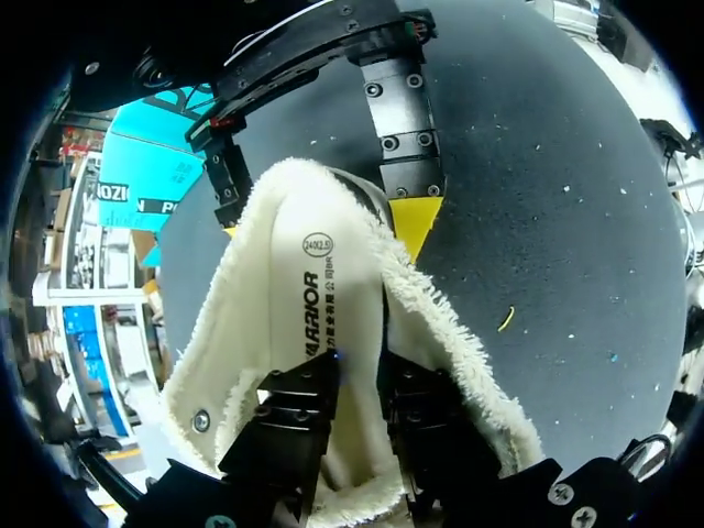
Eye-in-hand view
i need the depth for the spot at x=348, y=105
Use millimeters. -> I'd estimate 132 mm.
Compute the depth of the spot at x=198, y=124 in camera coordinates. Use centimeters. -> About 8.7 cm.
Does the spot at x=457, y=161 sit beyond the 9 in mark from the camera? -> No
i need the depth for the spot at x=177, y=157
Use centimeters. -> I'd estimate 19.0 cm.
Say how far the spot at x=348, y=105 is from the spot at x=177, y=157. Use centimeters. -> About 21.7 cm.
